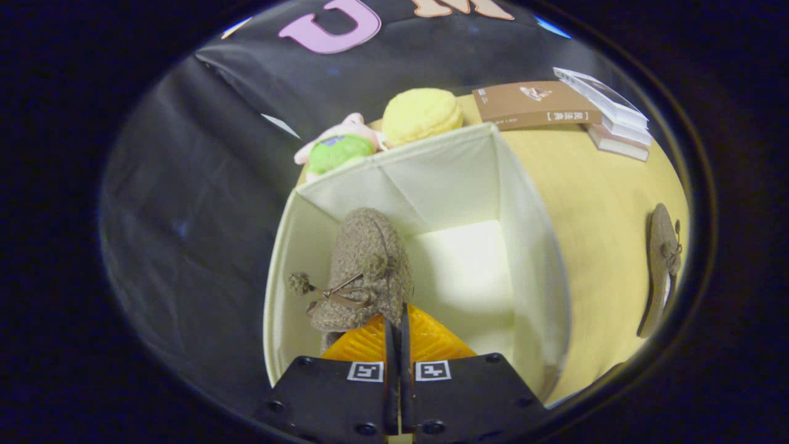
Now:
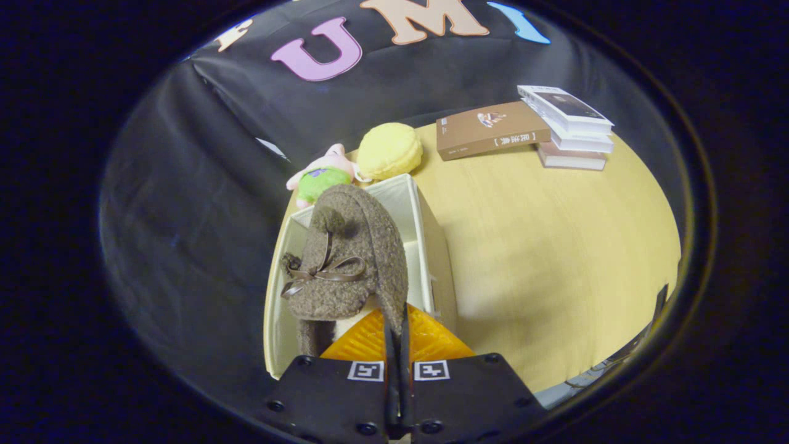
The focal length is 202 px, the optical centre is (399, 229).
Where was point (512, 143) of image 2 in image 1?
[565, 120]
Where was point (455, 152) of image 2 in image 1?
[503, 123]
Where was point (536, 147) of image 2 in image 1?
[586, 128]
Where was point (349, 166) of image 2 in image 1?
[371, 135]
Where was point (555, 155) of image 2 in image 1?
[608, 139]
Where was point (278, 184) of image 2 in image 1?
[286, 159]
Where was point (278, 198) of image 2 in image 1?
[285, 175]
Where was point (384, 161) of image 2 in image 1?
[419, 126]
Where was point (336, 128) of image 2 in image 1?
[352, 99]
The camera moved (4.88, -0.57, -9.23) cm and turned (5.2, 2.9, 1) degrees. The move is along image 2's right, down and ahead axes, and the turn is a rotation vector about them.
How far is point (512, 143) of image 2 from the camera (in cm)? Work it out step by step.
In image 1: (565, 120)
Lens distortion: too large to triangulate
Depth: about 35.5 cm
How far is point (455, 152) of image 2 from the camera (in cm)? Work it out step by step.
In image 1: (503, 123)
Lens distortion: too large to triangulate
Depth: about 42.0 cm
